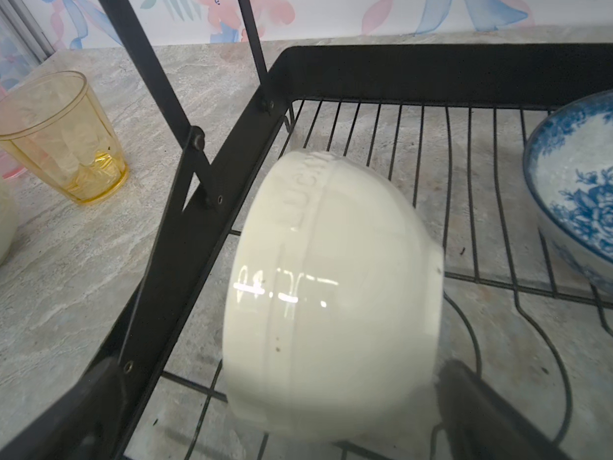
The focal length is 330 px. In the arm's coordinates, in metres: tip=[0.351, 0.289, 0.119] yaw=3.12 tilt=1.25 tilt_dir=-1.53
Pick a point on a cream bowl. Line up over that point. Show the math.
Cream bowl: at (325, 293)
Spot straight below the gripper: (276, 378)
Gap right in the picture ~ 0.017 m
Gap up in the picture ~ 0.016 m
Picture right, in the arm's axes = (cos(yaw), sin(yaw)) = (cos(3.12), sin(3.12)) = (-1.000, 0.022)
Picture up, in the arm's axes = (-sin(yaw), cos(yaw)) = (-0.022, -1.000)
Move = gap right * picture right + gap up * picture up = 0.017 * (-1.000, 0.022) + 0.016 * (-0.022, -1.000) = (-0.017, -0.016) m
New position = tip + move = (0.351, 0.289) + (-0.017, -0.016) = (0.334, 0.273) m
Length of the move = sqrt((-0.017)**2 + (-0.016)**2) = 0.023 m
Lined up to begin with (within 0.02 m)? 0.023 >= 0.02, so no
